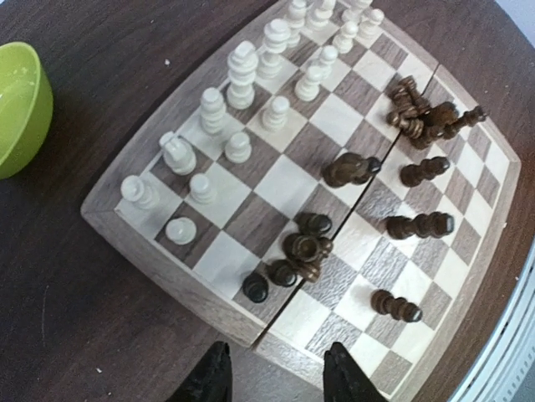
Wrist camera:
Which way and how far, horizontally and vertically, to line the fingers up with the board at (242, 229) in meters? Number only. Use signs: + is right and up. Answer: -0.022, +0.005
Tool tip moves 0.05 meters along its heading. Still short of the dark pawn at (413, 175) afterwards? Answer: yes
left shift needed to align gripper with the dark pawn at (413, 175)? Answer: no
